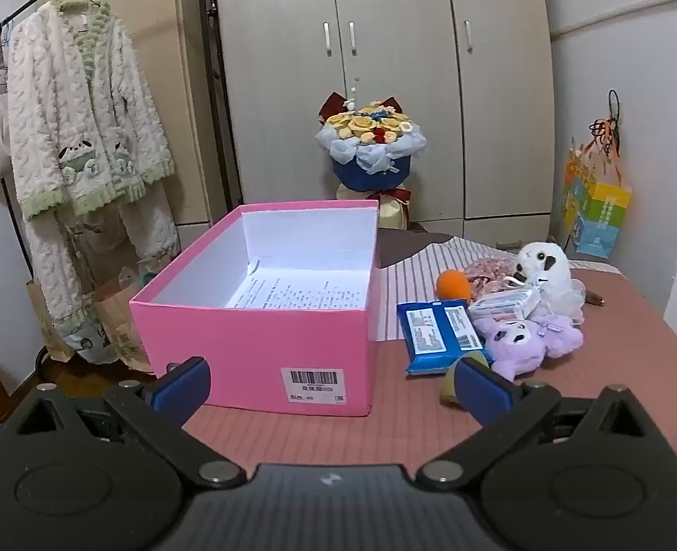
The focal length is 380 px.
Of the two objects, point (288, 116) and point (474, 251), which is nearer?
point (474, 251)

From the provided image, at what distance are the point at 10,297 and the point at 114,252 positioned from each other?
49.7 centimetres

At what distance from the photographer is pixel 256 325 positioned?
274 millimetres

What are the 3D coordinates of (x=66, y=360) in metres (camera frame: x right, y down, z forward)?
(-1.060, 0.337, 1.188)

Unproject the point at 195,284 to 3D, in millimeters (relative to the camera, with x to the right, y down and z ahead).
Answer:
(-161, 11, 408)

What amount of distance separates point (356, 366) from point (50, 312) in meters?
0.974

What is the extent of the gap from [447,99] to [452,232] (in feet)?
1.414

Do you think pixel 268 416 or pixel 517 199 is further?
pixel 517 199

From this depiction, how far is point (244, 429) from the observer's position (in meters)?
0.301

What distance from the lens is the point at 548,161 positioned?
1100mm

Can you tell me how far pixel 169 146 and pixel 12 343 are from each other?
3.295ft

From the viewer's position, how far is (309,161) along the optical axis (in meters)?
1.105

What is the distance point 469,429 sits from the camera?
28.2cm

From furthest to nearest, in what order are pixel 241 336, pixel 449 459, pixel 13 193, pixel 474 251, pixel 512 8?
1. pixel 13 193
2. pixel 512 8
3. pixel 474 251
4. pixel 241 336
5. pixel 449 459

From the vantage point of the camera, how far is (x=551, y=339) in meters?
0.318

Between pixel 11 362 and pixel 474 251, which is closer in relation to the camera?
pixel 474 251

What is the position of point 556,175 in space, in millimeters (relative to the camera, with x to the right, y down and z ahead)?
(749, -340, 1121)

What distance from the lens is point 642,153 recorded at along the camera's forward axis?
0.640 meters

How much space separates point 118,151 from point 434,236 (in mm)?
909

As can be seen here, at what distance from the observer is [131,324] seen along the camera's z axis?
3.440 ft

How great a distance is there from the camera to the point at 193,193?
1.250m

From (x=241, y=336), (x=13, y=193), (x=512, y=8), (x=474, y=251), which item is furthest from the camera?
(x=13, y=193)

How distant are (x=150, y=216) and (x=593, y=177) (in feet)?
4.327
